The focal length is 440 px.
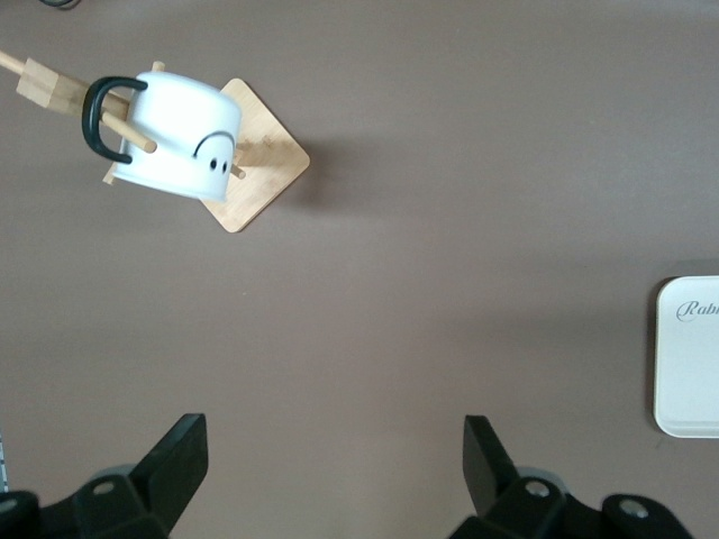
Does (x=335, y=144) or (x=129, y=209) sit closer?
(x=335, y=144)

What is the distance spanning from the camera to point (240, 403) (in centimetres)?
67.0

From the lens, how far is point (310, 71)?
1.970ft

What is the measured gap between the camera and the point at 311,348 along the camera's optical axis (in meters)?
0.65

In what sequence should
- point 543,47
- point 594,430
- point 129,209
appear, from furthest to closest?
point 129,209 > point 594,430 > point 543,47

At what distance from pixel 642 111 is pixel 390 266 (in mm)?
382

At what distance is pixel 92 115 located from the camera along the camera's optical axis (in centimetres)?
29.9

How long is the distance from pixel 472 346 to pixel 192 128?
0.46 metres

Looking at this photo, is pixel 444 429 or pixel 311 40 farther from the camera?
pixel 444 429

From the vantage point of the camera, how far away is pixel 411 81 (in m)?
0.59

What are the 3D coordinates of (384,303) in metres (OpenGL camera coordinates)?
(0.031, -0.043, -0.625)

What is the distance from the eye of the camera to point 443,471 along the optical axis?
2.110 feet

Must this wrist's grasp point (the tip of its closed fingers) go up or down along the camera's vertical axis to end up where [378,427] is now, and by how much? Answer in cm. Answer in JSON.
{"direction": "down", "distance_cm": 16.6}

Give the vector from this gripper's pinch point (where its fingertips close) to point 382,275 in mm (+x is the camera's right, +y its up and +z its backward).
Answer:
(38, 60, -457)

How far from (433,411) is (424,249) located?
0.776 ft

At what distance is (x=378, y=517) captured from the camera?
664 mm

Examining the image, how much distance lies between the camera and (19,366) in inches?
28.00

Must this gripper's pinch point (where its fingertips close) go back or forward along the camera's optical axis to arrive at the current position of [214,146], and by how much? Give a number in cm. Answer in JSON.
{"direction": "forward", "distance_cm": 17.2}

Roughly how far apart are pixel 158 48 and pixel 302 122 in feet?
0.78

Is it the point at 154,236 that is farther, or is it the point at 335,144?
the point at 154,236

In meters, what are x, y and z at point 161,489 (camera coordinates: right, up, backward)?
(-0.055, -0.059, -0.118)

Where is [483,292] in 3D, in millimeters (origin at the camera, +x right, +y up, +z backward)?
(168, -26, -607)

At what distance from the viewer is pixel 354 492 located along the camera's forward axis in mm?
664

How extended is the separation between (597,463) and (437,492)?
0.759ft

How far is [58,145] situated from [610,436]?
0.92 meters

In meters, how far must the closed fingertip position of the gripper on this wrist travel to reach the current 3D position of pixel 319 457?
0.55

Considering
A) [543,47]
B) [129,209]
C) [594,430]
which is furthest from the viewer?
[129,209]
